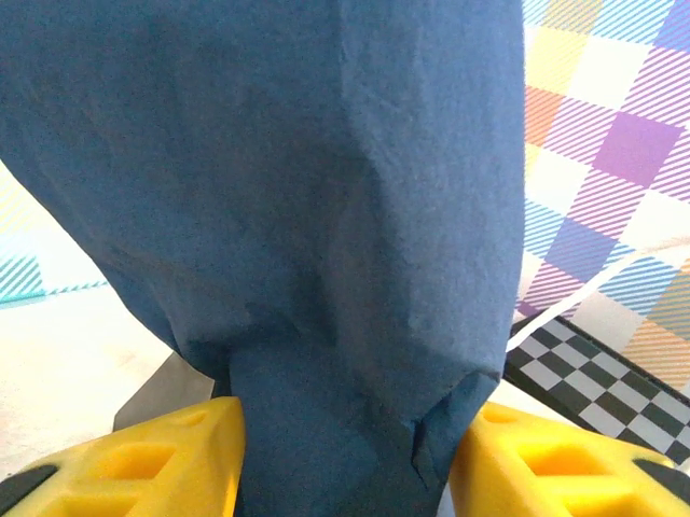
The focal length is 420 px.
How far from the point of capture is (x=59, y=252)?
0.541 m

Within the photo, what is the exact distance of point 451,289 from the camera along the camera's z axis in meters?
0.063

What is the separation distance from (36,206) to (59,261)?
0.081 metres

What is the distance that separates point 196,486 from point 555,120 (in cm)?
78.6

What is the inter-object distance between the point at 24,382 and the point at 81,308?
0.404 ft

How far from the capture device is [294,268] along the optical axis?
7.3 centimetres

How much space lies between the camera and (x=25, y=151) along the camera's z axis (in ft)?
0.257

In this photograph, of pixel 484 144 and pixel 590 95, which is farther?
pixel 590 95

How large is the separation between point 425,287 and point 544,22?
80.3 centimetres

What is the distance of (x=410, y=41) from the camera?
0.165ft

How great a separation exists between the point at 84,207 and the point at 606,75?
2.493 ft

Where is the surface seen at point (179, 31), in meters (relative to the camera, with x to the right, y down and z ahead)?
(-0.021, -0.030, 0.056)

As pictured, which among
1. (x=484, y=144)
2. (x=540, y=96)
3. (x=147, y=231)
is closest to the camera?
(x=484, y=144)

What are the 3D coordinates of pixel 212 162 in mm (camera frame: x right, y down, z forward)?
(-20, -15, 66)

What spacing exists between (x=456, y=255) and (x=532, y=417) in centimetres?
3.9

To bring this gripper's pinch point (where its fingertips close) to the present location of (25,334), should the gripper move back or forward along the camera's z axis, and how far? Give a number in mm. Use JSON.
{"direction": "forward", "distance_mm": 379}

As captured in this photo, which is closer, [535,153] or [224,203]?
[224,203]

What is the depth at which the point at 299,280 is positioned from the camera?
0.075 m

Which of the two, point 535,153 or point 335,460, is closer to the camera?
point 335,460

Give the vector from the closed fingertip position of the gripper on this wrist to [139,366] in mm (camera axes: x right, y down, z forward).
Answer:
(-221, 83, 372)

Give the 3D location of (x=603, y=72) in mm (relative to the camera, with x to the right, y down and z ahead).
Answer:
(400, -283, 634)

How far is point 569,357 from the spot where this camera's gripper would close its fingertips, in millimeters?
580

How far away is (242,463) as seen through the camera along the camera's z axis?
0.291 feet

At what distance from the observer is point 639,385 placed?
0.548m

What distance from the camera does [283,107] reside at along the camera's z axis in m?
0.056

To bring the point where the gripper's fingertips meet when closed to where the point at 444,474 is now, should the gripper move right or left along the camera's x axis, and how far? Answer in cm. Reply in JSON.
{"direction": "right", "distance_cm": 1.8}

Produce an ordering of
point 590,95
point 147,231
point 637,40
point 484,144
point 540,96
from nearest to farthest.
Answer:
1. point 484,144
2. point 147,231
3. point 637,40
4. point 590,95
5. point 540,96
